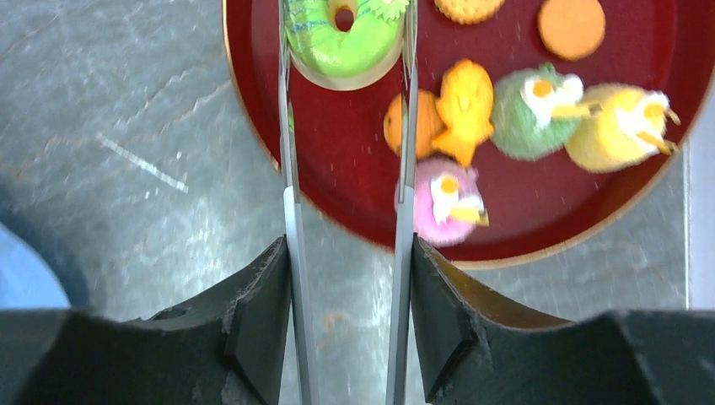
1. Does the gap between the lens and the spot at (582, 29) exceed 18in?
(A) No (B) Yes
A
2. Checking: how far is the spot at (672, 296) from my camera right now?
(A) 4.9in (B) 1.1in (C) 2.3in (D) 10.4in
D
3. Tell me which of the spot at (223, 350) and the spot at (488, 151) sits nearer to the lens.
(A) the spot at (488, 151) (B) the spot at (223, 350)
B
